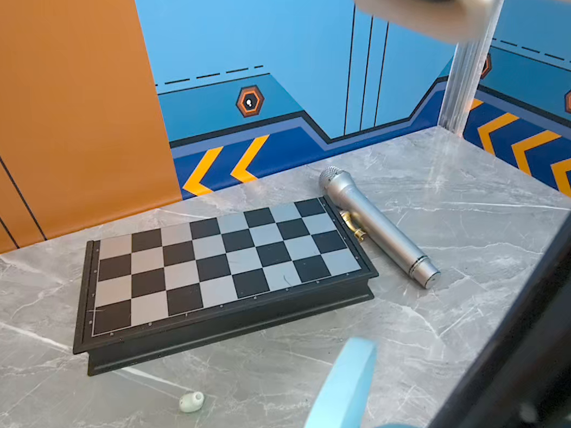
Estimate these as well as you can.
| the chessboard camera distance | 40 centimeters. |
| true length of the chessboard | 31 centimeters. |
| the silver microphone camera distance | 47 centimeters. |
